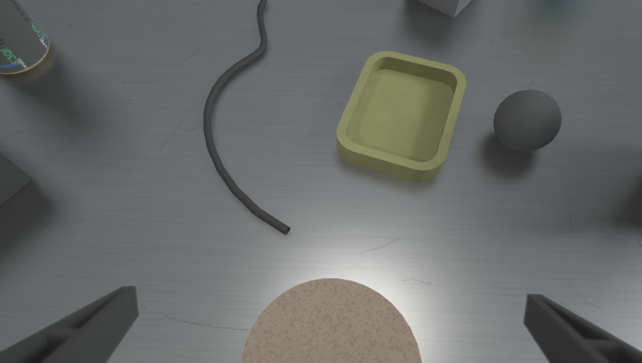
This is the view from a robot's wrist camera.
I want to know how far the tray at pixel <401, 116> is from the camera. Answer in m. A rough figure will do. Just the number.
0.33
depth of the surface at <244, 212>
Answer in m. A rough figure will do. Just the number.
0.30
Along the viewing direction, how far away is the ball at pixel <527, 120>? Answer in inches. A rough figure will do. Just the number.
11
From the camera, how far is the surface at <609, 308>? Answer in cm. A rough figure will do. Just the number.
26
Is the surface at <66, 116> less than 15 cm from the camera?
No
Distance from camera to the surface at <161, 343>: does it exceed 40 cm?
No
